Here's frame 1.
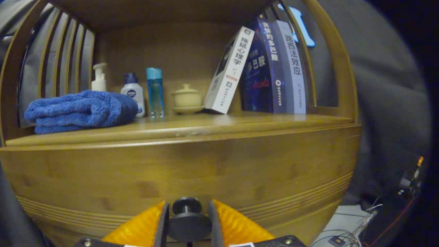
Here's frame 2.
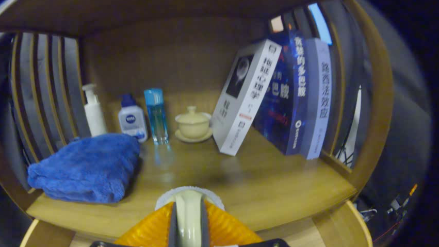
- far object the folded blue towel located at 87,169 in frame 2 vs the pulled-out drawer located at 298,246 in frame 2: The pulled-out drawer.
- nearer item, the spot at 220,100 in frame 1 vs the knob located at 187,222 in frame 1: The knob located at 187,222 in frame 1.
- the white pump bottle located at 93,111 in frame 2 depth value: 0.314 metres.
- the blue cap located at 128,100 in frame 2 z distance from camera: 0.337 metres.
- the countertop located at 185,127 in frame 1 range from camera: 0.154 metres.
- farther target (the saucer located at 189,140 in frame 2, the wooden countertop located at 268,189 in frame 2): The saucer.
